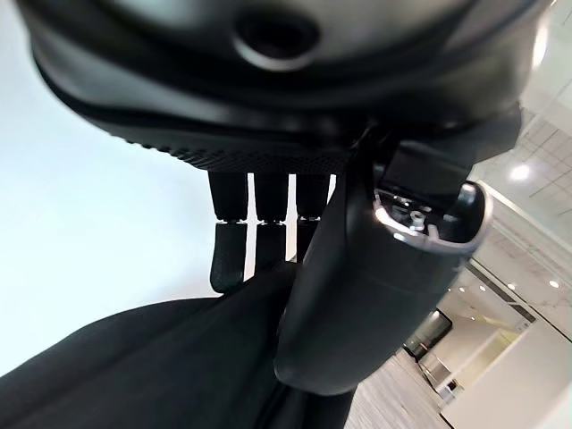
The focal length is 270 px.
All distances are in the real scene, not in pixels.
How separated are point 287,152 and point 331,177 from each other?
0.068 m

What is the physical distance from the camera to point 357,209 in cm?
6.0

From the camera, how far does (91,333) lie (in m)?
0.097

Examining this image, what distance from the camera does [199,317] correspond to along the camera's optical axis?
102 millimetres

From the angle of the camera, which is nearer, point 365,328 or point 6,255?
point 365,328

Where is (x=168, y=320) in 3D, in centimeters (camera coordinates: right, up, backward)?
(-5.0, -3.7, -10.3)

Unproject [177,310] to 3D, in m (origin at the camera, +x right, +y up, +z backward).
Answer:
(-0.048, -0.034, -0.107)

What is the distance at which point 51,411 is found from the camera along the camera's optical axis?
0.252ft

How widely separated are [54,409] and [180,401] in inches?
1.37

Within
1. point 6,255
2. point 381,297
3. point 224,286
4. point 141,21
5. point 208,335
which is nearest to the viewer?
point 141,21

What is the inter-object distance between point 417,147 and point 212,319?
0.294 feet

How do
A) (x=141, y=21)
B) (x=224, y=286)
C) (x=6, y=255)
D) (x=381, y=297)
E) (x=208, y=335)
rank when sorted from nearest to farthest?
(x=141, y=21) < (x=381, y=297) < (x=208, y=335) < (x=224, y=286) < (x=6, y=255)

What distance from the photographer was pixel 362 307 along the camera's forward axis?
68 mm

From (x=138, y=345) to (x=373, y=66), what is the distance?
0.358 feet

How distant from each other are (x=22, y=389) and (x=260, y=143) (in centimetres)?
10.2

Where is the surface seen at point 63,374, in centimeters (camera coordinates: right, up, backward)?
(-7.3, -4.6, -8.3)

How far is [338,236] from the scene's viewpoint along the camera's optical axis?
0.209 feet

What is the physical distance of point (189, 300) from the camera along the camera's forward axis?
10.8cm

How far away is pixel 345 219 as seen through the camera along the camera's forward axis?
2.41 inches

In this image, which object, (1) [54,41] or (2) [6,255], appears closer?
(1) [54,41]

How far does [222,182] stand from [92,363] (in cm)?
8.7

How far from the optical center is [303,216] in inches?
5.67

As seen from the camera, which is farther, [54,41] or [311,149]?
[311,149]
